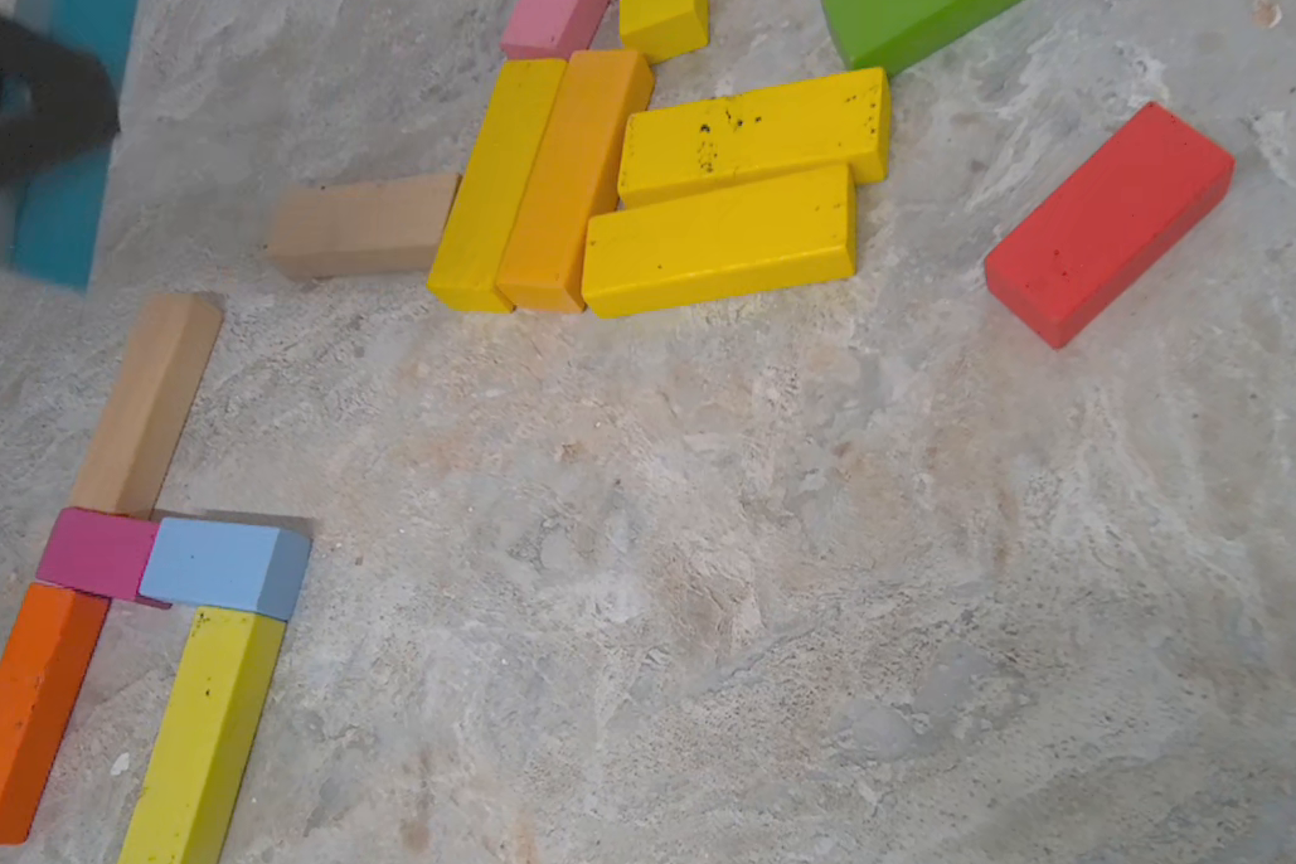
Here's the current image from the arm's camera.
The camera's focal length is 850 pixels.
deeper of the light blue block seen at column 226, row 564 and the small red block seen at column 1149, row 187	the light blue block
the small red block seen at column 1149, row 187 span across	3.2 cm
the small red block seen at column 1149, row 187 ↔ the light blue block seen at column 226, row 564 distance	31.9 cm
